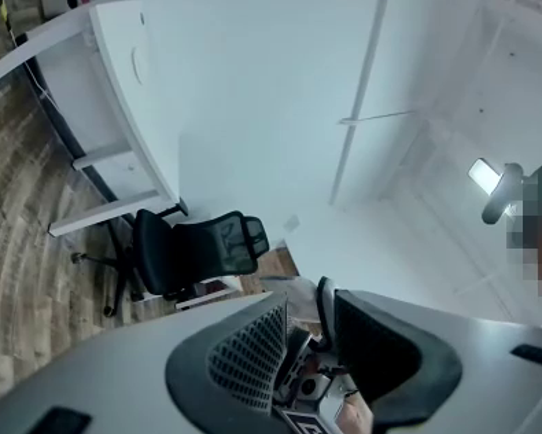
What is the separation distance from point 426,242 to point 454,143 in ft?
4.860

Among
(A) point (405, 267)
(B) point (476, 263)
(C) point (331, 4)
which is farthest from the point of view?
(A) point (405, 267)

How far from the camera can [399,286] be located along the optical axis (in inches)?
90.81

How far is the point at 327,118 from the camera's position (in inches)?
63.46

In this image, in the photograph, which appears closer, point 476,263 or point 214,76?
point 214,76

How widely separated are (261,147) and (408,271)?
95.90 inches

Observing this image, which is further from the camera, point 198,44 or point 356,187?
point 356,187

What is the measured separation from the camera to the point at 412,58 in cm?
117.7

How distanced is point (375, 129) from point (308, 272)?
6.017 feet

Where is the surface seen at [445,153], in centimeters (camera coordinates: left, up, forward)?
(-199.7, 69.9, 178.0)

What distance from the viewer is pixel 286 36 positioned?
39.34 inches

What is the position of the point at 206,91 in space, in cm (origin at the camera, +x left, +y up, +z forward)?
(44.8, 79.1, 119.8)

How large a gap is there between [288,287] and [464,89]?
2.611m

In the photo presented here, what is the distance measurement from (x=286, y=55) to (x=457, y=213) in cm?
253.5

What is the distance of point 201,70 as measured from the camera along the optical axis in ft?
3.545

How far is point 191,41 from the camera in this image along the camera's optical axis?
36.42 inches

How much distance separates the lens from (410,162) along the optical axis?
7.567 feet

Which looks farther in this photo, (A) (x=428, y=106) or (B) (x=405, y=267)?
(B) (x=405, y=267)

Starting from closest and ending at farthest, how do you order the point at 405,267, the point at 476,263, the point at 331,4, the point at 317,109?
the point at 331,4 < the point at 317,109 < the point at 476,263 < the point at 405,267

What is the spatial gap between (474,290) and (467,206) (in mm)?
1155

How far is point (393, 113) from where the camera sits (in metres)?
1.659

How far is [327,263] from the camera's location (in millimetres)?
2550

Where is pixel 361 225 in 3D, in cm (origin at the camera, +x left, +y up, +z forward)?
(-128.2, -15.3, 277.9)
